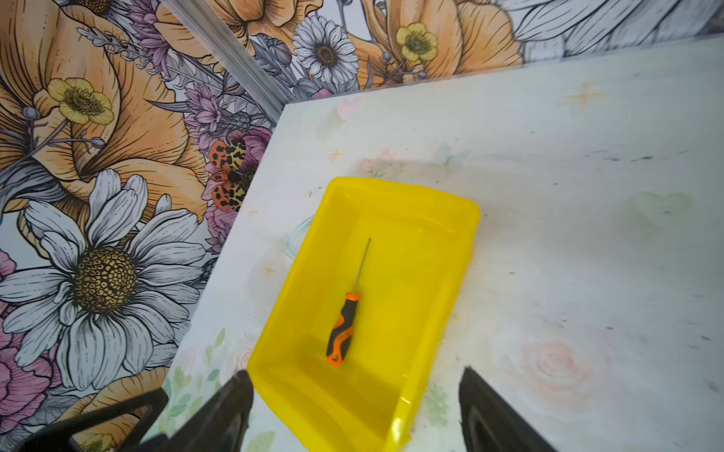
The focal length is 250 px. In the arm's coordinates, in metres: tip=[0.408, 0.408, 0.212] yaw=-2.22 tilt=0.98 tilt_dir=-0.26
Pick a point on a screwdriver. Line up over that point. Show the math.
Screwdriver: pixel (340, 338)
Spot straight below the gripper: (434, 366)
Offset right in the picture: about -0.115 m
Offset up in the picture: about 0.026 m
Picture right, in the arm's axes = (cos(yaw), sin(yaw)) = (cos(-2.22), sin(-2.22)) = (-0.605, -0.797)
Picture up, in the arm's axes = (-sin(yaw), cos(yaw)) = (0.797, -0.605)
Move = offset right * picture right + offset up * picture up = -0.115 * (-0.605, -0.797) + 0.026 * (0.797, -0.605) = (0.090, 0.076) m
Goal = tip + move = (0.408, 0.408) + (0.090, 0.076) = (0.498, 0.484) m
Length of the move = sqrt(0.090^2 + 0.076^2) = 0.118 m
Lined up before moving (within 0.02 m)? 0.118 >= 0.02, so no
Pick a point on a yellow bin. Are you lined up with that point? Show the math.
Yellow bin: pixel (348, 408)
Spot straight below the gripper: (434, 366)
Offset right in the picture: about -0.114 m
Offset up in the picture: about -0.043 m
Picture right, in the arm's axes = (cos(yaw), sin(yaw)) = (cos(-2.22), sin(-2.22)) = (-0.605, -0.797)
Picture up, in the arm's axes = (-sin(yaw), cos(yaw)) = (0.797, -0.605)
Move = offset right * picture right + offset up * picture up = -0.114 * (-0.605, -0.797) + (-0.043) * (0.797, -0.605) = (0.035, 0.117) m
Goal = tip + move = (0.408, 0.408) + (0.035, 0.117) = (0.443, 0.525) m
Length of the move = sqrt(0.035^2 + 0.117^2) = 0.122 m
Lined up (within 0.02 m)? 0.122 >= 0.02, so no
